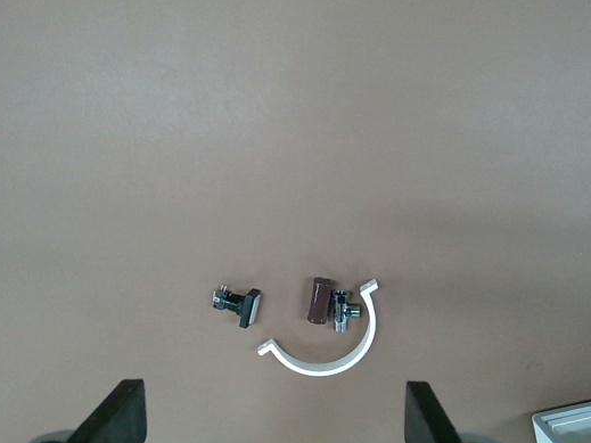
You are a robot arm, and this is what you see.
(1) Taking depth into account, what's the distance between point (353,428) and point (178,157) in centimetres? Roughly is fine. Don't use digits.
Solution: Forty-eight centimetres.
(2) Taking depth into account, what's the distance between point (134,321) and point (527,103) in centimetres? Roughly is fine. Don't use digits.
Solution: Sixty-three centimetres.
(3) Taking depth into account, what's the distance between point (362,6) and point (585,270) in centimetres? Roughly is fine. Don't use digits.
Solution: Forty-eight centimetres.
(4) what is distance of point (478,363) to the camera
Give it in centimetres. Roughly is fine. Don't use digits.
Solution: Sixty-four centimetres.
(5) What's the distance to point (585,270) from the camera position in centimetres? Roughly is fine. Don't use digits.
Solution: Sixty-one centimetres.
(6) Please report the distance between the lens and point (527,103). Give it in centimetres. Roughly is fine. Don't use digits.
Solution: Fifty-eight centimetres.
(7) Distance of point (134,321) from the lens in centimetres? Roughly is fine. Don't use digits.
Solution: Sixty-five centimetres.
